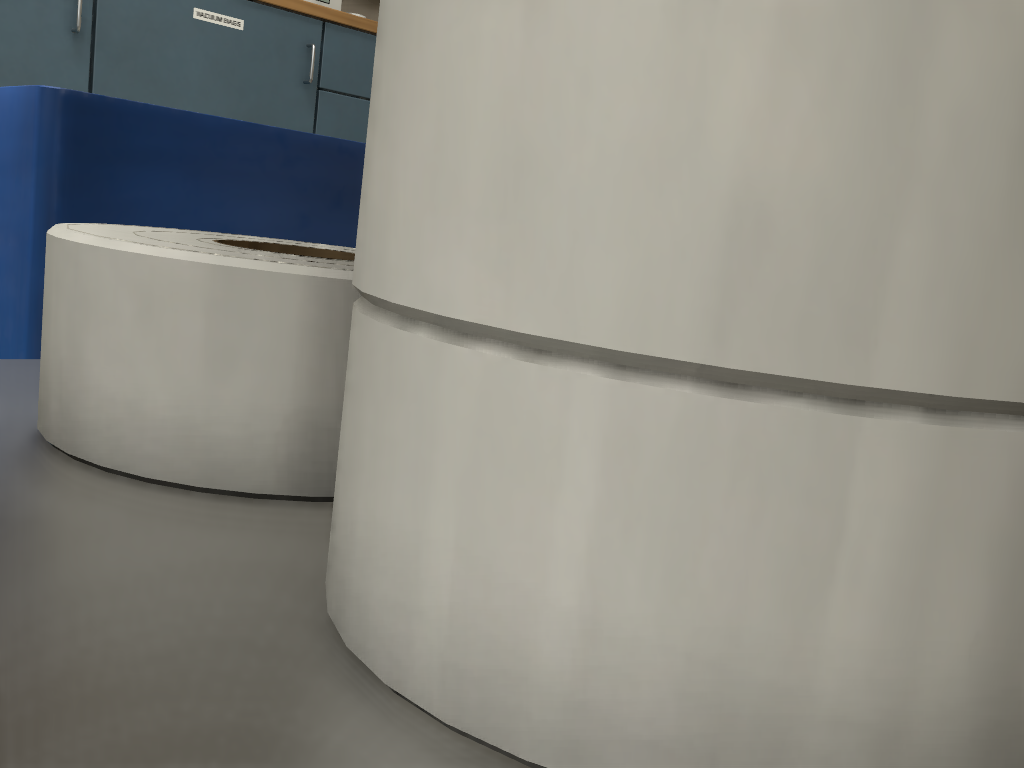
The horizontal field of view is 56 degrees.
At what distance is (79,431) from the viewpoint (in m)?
0.382

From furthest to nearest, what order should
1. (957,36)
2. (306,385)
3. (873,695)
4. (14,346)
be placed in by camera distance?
(14,346) > (306,385) > (873,695) > (957,36)

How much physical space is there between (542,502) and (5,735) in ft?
0.389

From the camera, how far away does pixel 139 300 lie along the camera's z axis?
14.23 inches

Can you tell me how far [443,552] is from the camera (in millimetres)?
216

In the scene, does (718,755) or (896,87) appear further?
(718,755)

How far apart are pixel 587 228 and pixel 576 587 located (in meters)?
0.072

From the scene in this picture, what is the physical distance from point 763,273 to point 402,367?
0.289 ft

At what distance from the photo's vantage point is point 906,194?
0.573 feet

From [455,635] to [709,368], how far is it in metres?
0.083

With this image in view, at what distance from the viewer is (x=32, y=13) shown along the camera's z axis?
7.368 ft

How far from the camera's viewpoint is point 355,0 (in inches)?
138.71

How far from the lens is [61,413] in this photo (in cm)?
39.1

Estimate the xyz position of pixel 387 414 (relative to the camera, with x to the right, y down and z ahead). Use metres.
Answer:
(-0.030, 0.007, 0.232)

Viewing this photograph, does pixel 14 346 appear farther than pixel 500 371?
Yes

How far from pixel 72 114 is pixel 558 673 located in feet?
2.311

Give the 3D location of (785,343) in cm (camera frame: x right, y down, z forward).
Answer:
(5.1, -0.8, 18.0)

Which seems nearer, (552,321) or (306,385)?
(552,321)

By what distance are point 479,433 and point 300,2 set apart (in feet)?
9.017

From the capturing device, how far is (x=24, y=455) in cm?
38.8

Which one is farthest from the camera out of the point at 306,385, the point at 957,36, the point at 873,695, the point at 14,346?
the point at 14,346

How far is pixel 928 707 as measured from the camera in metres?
0.196

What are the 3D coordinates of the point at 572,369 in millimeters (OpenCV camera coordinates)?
(12, -3, 194)
